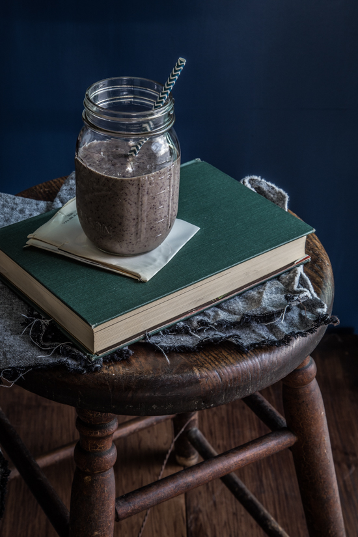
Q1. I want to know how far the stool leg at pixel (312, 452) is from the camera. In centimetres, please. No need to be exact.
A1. roughly 77 centimetres

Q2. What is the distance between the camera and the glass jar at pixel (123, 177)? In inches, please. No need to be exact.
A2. roughly 23 inches

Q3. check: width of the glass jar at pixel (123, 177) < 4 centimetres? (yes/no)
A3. no

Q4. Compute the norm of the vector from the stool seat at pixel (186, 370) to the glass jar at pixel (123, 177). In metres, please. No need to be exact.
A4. roughly 0.15 metres

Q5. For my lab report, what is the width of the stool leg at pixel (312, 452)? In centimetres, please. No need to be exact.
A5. roughly 4 centimetres

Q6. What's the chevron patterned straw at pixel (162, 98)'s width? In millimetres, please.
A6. roughly 6 millimetres

